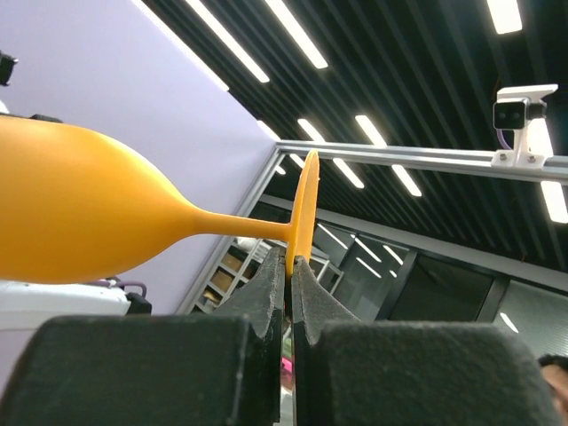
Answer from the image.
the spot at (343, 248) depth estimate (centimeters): 504.0
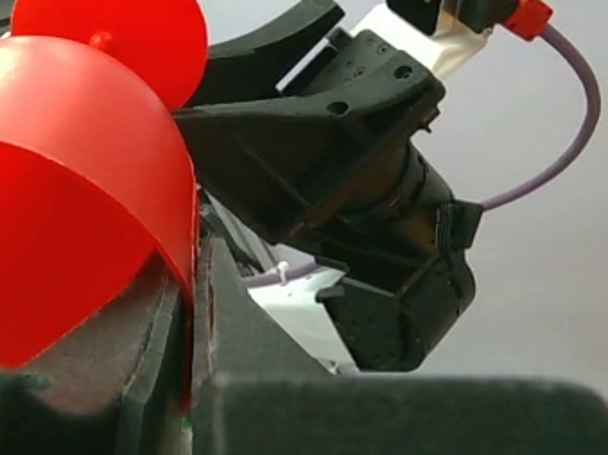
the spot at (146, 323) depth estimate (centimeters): 9.5
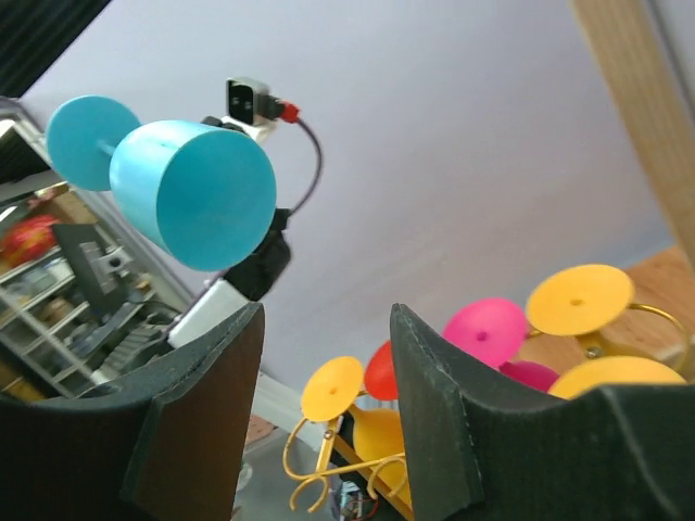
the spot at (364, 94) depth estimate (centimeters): 76.9
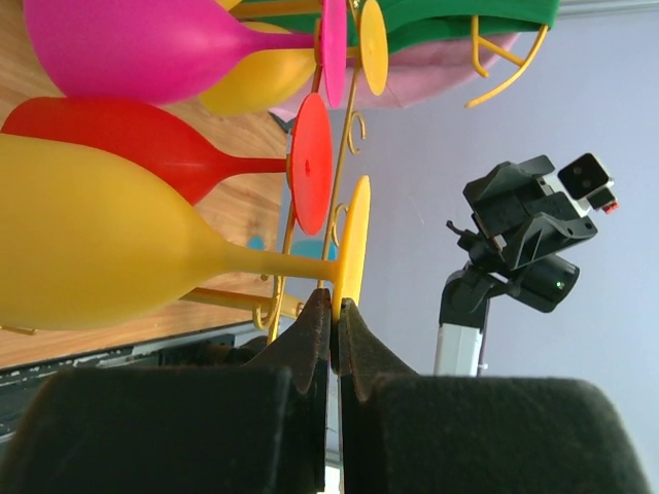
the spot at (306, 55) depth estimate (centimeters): 34.8
